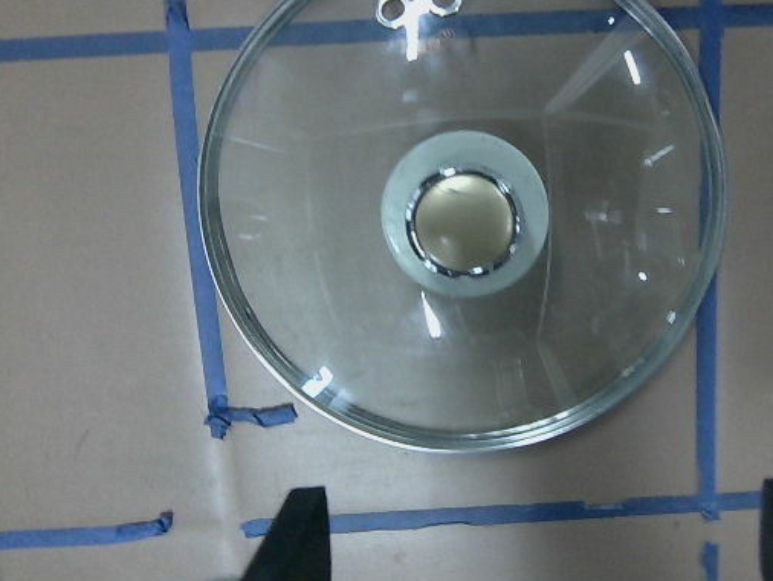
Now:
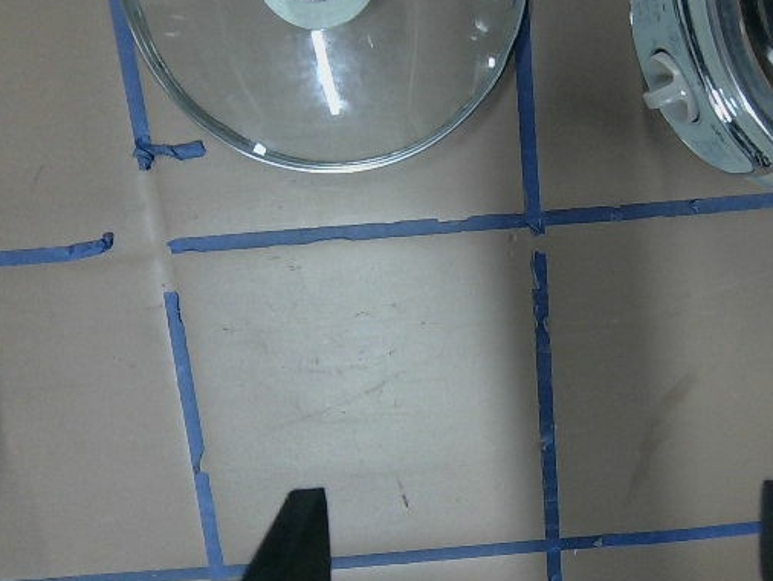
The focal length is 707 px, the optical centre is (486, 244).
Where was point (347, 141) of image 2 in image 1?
[476, 407]
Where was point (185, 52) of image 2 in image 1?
[279, 298]
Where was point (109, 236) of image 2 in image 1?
[167, 516]
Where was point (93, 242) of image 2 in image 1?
[148, 522]
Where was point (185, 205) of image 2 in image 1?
[266, 481]
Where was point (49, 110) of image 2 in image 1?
[101, 364]
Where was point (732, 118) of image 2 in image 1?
out of view
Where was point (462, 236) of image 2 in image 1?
[613, 522]
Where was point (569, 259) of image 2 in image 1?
[747, 552]
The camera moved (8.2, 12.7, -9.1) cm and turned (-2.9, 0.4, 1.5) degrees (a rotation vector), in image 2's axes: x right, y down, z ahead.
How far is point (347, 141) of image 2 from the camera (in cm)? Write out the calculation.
Match in image 1: (476, 407)
Lens distortion: small
With the camera's turn undone = (476, 407) rotated by (2.9, -0.4, -1.5) degrees = (475, 370)
Shift in y = 370 - 141 = 229 px
Pixels from centre = 370 - 244 = 126 px
Depth = (focal length * move down - pixels from centre * move ahead) / shift = (707 * 12.7 - 126 * (-9.1)) / 229 = (8978.9 - (-1146.6)) / 229 = 10125.5 / 229 = 44.2 cm
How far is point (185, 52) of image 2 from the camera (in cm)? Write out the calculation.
Match in image 1: (279, 298)
Lens distortion: small
With the camera's turn undone = (279, 298) rotated by (2.9, -0.4, -1.5) degrees = (275, 268)
Shift in y = 268 - 52 = 216 px
Pixels from centre = 268 - 244 = 24 px
Depth = (focal length * move down - pixels from centre * move ahead) / shift = (707 * 12.7 - 24 * (-9.1)) / 216 = (8978.9 - (-218.4)) / 216 = 9197.3 / 216 = 42.6 cm
